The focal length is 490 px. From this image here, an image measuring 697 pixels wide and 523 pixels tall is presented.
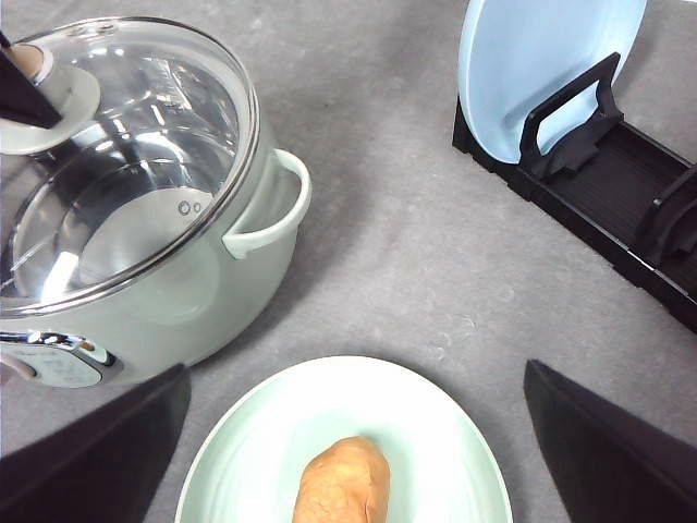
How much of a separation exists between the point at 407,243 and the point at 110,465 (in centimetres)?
34.1

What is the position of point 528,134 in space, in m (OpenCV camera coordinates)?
(0.133, -0.098, 0.386)

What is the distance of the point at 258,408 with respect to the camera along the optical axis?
33.7 centimetres

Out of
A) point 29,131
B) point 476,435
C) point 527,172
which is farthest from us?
point 527,172

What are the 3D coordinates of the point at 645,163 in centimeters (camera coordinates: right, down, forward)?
(24.7, -8.3, 42.6)

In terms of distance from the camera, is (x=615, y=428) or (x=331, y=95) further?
(x=331, y=95)

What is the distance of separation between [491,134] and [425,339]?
0.172 metres

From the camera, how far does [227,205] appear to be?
0.280 m

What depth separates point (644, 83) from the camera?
48.5cm

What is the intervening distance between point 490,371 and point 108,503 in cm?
30.3

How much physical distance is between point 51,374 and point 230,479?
12.8 centimetres

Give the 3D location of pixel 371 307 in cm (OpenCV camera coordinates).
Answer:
(1.1, 3.8, 38.7)

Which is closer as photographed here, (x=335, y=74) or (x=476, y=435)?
(x=476, y=435)

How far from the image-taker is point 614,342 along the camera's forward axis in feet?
1.174

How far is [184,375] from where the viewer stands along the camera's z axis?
0.402 feet

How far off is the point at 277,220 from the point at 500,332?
0.184 metres

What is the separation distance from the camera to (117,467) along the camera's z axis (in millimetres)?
90

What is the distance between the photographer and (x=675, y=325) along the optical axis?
36.1 centimetres

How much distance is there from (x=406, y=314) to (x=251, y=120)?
0.182 m

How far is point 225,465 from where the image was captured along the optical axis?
1.069 ft

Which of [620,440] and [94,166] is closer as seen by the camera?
[620,440]

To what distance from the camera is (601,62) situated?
0.392 metres

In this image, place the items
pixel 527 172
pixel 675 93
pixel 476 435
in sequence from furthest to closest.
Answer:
pixel 675 93 → pixel 527 172 → pixel 476 435
